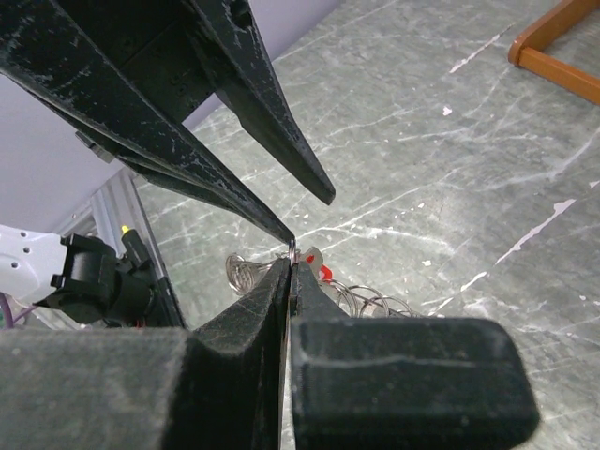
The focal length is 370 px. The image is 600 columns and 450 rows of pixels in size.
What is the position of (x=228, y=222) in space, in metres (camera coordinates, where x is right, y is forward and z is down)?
(-0.113, 0.532, 0.000)

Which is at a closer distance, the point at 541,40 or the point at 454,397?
the point at 454,397

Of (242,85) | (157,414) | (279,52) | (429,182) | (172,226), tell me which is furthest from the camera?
(279,52)

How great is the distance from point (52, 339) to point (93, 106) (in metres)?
0.088

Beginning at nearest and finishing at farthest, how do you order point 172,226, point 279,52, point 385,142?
point 385,142, point 172,226, point 279,52

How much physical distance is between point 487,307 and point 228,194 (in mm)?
309

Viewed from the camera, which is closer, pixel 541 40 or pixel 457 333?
pixel 457 333

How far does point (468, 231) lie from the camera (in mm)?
391

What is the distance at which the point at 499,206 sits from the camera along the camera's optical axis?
0.389 m

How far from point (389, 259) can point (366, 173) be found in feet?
0.398

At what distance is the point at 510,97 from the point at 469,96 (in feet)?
0.154

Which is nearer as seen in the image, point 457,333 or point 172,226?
point 457,333

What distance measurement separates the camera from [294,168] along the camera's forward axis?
0.161 m

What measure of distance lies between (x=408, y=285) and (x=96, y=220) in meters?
0.556

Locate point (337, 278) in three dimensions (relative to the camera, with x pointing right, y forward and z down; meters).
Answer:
(0.035, 0.427, 0.065)

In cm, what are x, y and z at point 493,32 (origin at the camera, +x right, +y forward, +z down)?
(25.1, 49.1, -25.6)

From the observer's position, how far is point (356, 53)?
578 mm

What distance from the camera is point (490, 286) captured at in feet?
1.177

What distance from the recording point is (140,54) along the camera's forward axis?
0.130 m

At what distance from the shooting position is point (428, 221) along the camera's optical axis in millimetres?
412

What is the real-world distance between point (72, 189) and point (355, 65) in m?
0.552

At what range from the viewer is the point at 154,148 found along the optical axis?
0.120 metres

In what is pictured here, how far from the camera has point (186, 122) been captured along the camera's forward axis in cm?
66.5
